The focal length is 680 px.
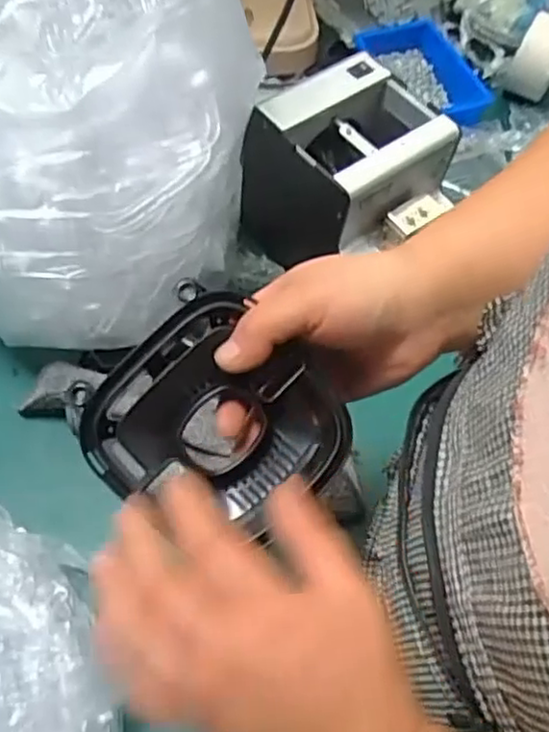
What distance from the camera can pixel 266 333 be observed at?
1.104 feet

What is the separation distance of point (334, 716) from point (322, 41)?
758mm

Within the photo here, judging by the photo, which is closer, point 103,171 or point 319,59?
point 103,171

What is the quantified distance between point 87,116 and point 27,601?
310 mm

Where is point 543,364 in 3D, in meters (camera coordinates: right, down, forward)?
(0.097, 0.000, 0.254)

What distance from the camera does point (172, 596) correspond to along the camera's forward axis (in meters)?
0.264

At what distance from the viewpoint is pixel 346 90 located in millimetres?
613

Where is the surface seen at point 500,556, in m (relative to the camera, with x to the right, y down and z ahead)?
(0.084, 0.072, 0.256)

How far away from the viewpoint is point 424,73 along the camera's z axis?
807mm

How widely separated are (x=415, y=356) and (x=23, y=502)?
349 millimetres

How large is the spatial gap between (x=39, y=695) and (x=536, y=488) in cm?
31.0

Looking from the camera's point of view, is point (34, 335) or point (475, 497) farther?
point (34, 335)

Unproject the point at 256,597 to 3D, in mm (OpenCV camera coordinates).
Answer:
(-7, 92, 262)

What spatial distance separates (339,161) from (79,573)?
0.421 m

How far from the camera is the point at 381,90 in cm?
60.0

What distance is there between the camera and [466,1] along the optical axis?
848 millimetres

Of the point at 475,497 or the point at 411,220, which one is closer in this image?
the point at 475,497

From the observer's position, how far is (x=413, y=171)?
0.571m

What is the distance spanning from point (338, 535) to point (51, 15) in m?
0.443

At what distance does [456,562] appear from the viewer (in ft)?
0.957

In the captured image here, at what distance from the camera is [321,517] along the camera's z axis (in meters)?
0.307

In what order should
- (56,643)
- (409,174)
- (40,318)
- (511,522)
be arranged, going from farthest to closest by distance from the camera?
(409,174) > (40,318) > (56,643) > (511,522)

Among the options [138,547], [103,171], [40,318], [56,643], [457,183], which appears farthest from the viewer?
[457,183]
